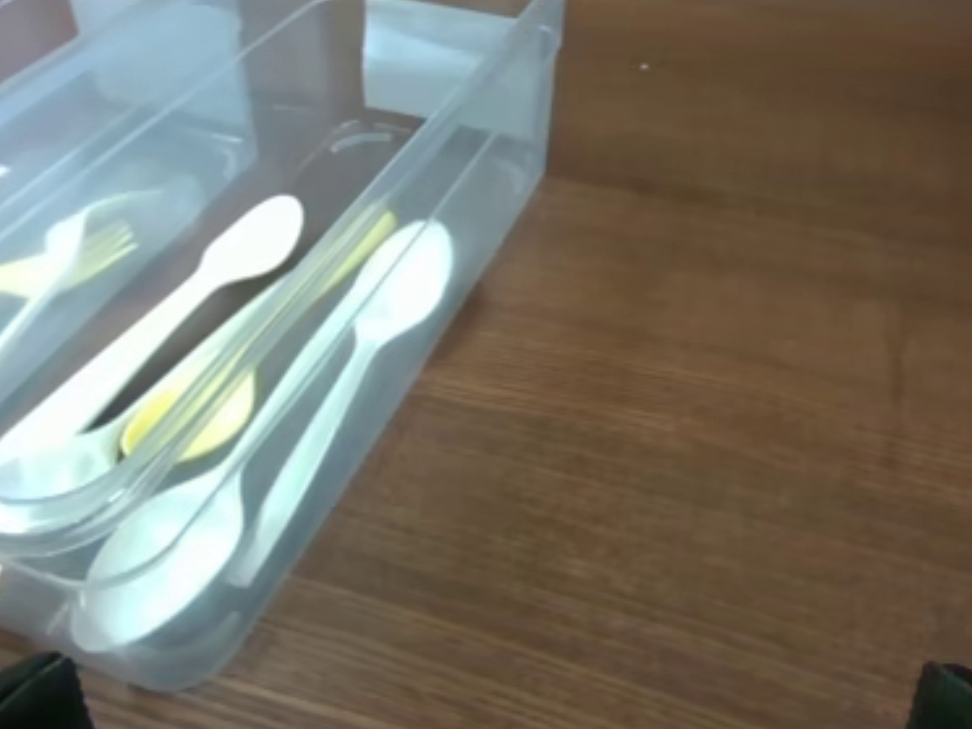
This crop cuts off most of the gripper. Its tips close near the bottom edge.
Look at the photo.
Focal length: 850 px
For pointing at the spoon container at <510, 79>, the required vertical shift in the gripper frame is up.
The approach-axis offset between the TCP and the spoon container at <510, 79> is 25.5 centimeters.
